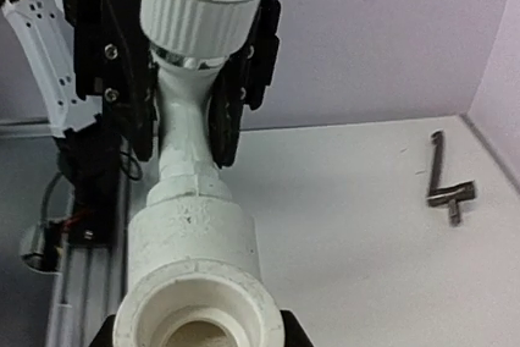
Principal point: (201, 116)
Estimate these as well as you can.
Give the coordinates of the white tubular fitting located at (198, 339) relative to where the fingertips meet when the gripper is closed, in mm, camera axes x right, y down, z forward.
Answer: (-3, -4, -13)
